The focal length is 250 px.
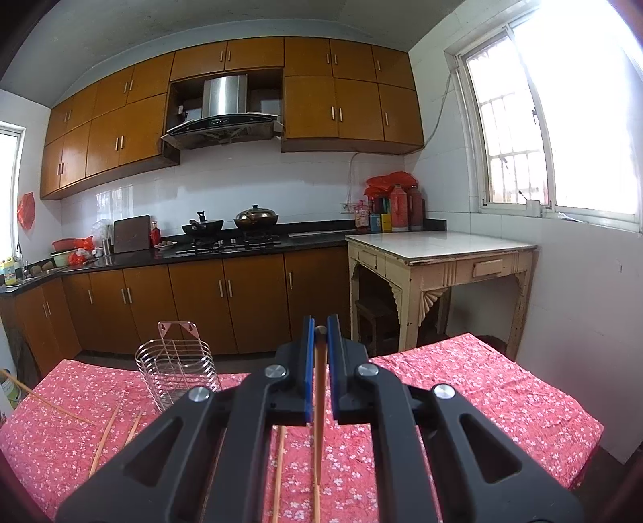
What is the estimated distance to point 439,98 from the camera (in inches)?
55.31

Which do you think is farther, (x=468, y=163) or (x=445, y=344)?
(x=468, y=163)

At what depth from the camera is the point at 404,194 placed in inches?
69.16

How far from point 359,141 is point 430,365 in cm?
163.9

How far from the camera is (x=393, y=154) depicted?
2070mm

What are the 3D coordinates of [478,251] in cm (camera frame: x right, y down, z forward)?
(59.6, -4.3, 80.0)

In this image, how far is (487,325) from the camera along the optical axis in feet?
4.33

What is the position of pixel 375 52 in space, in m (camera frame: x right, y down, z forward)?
(0.474, -1.792, 1.507)

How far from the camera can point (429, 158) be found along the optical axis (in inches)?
68.22

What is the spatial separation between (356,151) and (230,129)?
1.07m

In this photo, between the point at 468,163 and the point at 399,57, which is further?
the point at 399,57

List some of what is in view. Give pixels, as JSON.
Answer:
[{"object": "holder", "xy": [177, 372]}]

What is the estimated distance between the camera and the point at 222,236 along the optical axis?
68.84 inches

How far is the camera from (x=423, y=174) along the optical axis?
1861 mm

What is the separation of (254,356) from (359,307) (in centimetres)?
82.2

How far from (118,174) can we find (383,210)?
91.68 inches

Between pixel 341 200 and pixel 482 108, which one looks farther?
pixel 341 200

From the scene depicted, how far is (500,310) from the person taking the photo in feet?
3.97
